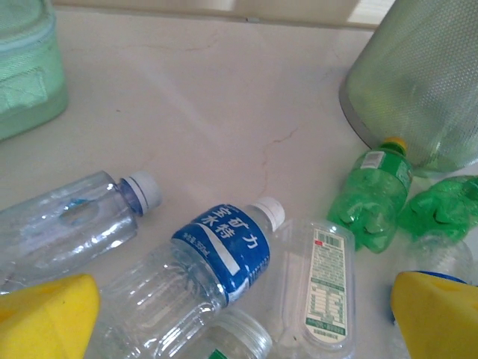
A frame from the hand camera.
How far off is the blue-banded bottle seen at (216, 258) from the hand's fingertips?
Approximately 3.7 in

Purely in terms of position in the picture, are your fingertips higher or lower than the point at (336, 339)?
Higher

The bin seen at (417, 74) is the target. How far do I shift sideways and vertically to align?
Right by 7.7 in, then up by 1.5 in

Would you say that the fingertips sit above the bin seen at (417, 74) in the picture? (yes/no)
No

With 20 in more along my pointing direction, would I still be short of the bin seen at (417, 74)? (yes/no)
No

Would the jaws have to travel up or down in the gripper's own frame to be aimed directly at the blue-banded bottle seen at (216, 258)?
Down

